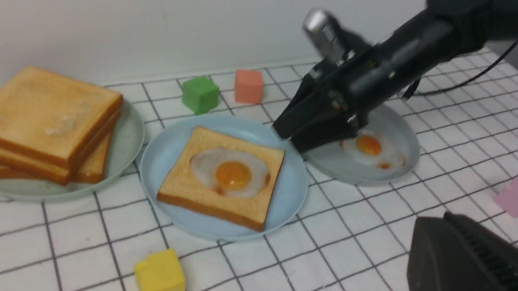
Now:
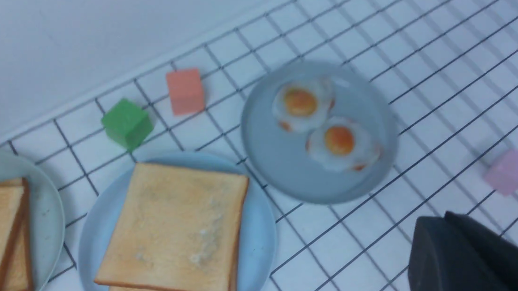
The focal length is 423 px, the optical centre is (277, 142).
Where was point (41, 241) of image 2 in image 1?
[114, 150]
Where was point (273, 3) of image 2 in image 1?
hidden
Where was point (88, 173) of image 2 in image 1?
[162, 119]
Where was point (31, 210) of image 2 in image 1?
[112, 127]
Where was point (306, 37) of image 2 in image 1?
hidden
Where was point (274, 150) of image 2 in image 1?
hidden
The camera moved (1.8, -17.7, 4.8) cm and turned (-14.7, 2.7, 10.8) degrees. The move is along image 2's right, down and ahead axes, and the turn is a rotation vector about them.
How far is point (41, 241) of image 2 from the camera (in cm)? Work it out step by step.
In image 1: (114, 150)
Lens distortion: small
Without the rotation = (114, 150) rotated by (14.7, -2.7, -10.8) degrees = (81, 73)
Parallax in y = 73 - 241 = -168 px
Pixels from centre = 73 - 142 = -69 px
Depth = (focal length * move down - pixels from centre * move ahead) / parallax = (423 * (-17.7) - (-69) * 4.8) / (-168) = (-7487.1 - (-331.2)) / (-168) = -7155.9 / (-168) = 42.6 cm
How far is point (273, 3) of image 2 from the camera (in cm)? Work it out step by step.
In image 1: hidden, so can't triangulate
Depth by eye ≈ 64.8 cm
